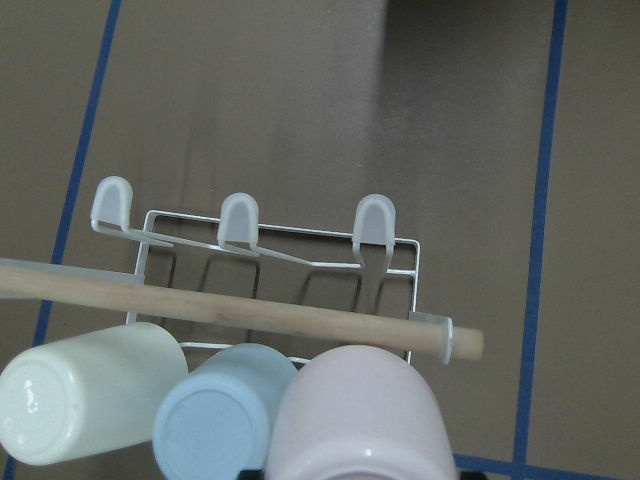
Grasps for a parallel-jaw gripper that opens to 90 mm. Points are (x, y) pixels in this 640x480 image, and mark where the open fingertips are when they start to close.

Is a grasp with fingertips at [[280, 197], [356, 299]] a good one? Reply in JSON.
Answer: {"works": false, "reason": "slips"}

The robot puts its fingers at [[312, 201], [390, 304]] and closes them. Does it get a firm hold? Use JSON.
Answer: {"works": false, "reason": "blocked"}

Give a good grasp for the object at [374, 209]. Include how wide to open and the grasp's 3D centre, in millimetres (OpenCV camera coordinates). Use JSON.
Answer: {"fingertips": [[333, 231], [411, 237]], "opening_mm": 42, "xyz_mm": [28, -2, 252]}

